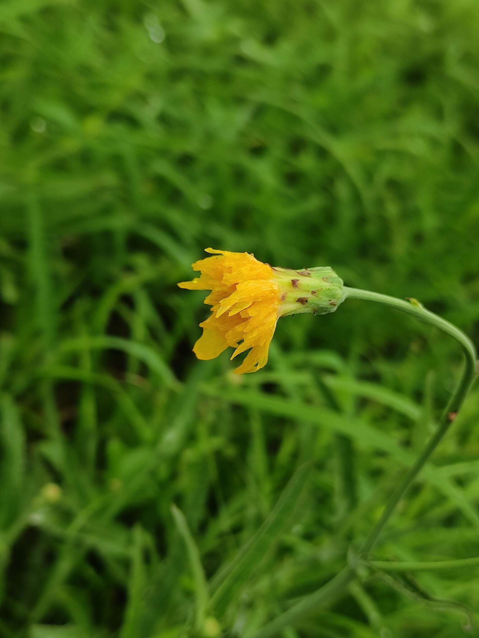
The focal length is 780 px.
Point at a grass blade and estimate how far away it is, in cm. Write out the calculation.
Pixel: (258, 543)
Endpoints: (214, 614), (310, 466)
Apparent span = sqrt((310 - 214)^2 + (614 - 466)^2) = 176 px
True span ≈ 3.8 cm
Distance from the camera = focal length * true span / apparent span = 780 * 3.8 / 176 = 16.8 cm
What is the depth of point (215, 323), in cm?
14.2
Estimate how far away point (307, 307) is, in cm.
14.4
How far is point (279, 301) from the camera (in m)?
0.142
